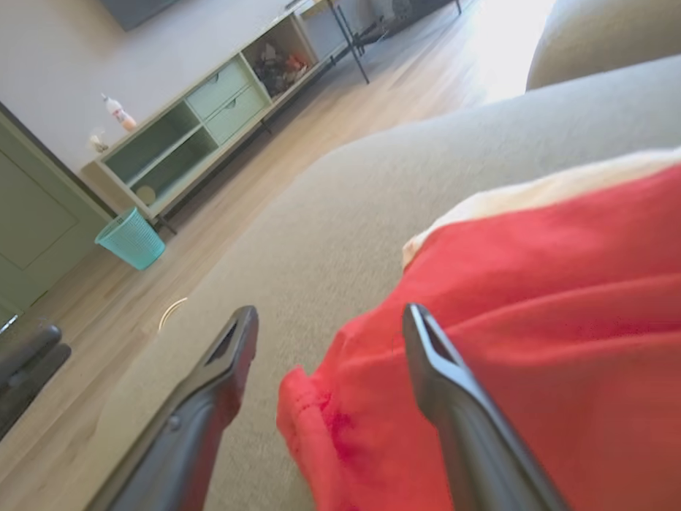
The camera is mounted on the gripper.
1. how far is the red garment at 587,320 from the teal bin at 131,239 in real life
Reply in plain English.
About 202 cm apart.
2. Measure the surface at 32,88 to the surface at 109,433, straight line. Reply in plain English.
Straight line: 232 cm.
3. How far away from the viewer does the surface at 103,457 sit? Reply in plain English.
It's about 29 cm away.
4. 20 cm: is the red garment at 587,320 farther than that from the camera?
no
